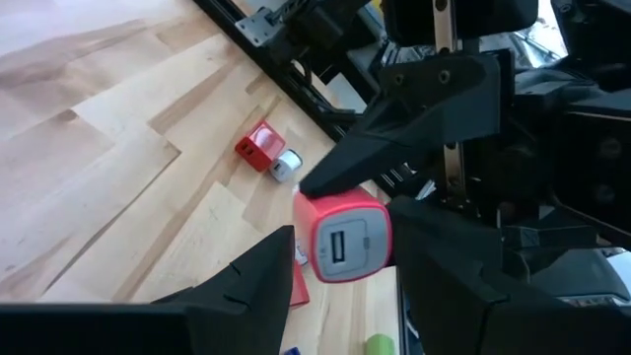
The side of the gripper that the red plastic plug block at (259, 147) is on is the left.
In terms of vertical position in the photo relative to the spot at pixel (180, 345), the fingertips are further up.
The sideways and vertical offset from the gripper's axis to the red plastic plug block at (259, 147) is 82 millimetres to the left and 38 millimetres down.
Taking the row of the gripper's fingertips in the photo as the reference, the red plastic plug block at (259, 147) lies above it.
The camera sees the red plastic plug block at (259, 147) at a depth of 385 millimetres.
